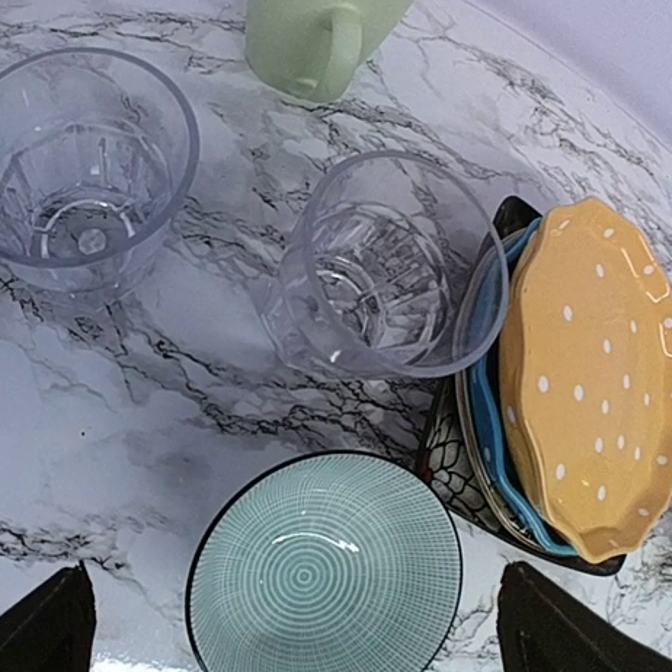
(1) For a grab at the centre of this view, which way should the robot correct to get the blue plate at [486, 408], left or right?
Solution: right
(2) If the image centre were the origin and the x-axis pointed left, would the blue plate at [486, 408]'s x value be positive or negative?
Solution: negative
